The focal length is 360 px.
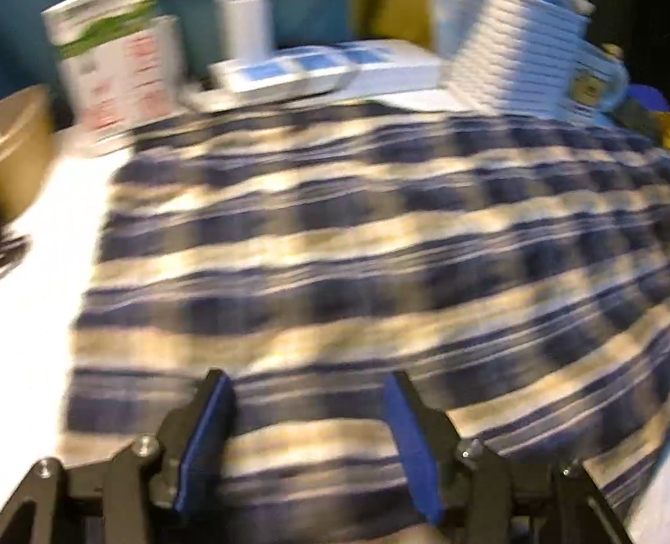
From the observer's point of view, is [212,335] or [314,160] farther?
[314,160]

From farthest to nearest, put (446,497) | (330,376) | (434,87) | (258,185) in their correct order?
(434,87), (258,185), (330,376), (446,497)

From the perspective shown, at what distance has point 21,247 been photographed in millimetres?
148

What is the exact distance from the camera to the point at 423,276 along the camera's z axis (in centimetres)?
14.3

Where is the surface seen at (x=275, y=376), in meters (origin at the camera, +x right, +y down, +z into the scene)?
(-0.020, 0.036, 0.119)

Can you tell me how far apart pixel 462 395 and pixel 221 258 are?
110 millimetres

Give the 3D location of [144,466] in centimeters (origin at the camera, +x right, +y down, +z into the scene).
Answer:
(-4.1, 4.3, 6.2)

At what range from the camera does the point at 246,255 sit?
147 millimetres

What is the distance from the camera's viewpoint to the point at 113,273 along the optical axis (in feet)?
0.460

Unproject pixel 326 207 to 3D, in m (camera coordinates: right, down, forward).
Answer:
(-0.004, -0.030, 0.163)

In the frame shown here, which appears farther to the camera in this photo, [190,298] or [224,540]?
[190,298]

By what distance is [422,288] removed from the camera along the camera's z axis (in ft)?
0.461

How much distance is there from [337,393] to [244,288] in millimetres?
54

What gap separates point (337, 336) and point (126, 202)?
130mm

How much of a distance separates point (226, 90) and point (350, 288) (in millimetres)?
164

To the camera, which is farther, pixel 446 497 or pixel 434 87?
pixel 434 87

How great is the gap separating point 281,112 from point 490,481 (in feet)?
0.698

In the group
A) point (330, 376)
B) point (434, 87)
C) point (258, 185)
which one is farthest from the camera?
point (434, 87)

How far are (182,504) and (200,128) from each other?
196 millimetres

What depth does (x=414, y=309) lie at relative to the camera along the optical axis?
0.136m

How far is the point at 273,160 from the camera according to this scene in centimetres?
18.0

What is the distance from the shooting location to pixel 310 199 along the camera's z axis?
165 mm

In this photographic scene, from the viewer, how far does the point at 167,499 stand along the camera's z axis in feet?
0.190
